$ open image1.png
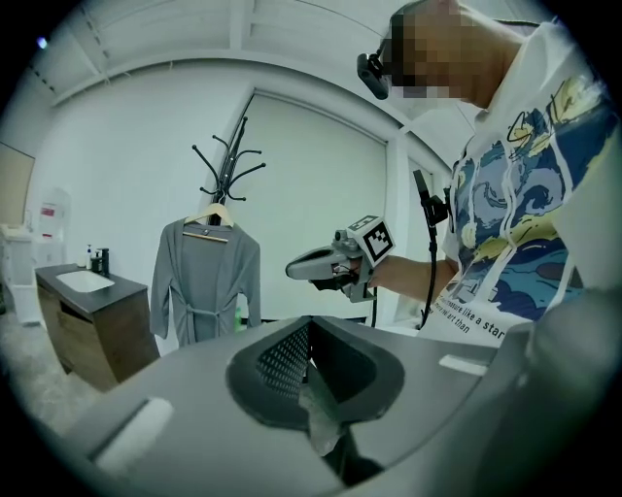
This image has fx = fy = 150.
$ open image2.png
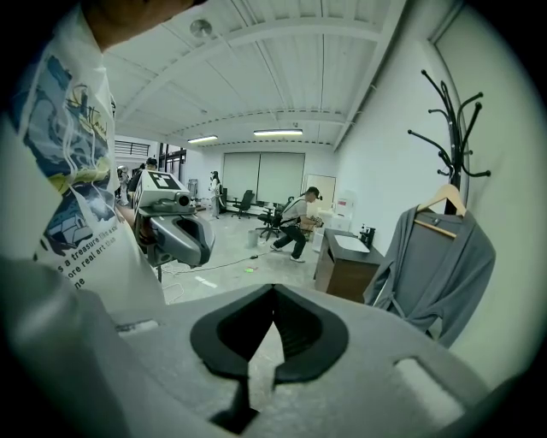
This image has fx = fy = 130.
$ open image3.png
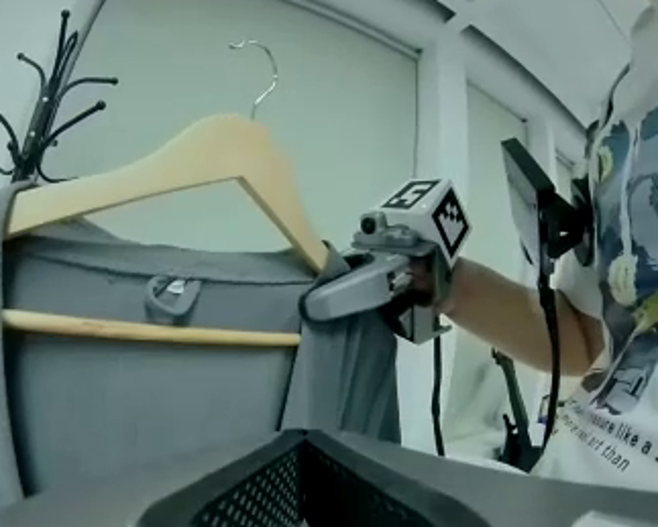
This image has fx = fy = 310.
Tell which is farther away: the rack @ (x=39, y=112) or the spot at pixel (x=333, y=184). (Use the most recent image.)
The spot at pixel (x=333, y=184)
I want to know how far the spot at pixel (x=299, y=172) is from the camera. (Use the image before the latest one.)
About 4.13 metres
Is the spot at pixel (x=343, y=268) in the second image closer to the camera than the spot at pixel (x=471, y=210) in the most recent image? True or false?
True
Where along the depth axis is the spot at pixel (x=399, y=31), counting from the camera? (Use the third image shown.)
About 1.39 metres
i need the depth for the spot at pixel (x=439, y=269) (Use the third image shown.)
About 0.28 metres
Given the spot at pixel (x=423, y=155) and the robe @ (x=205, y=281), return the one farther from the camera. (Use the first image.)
The spot at pixel (x=423, y=155)
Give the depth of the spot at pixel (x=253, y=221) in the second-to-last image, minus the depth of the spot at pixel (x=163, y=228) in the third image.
3.15 metres
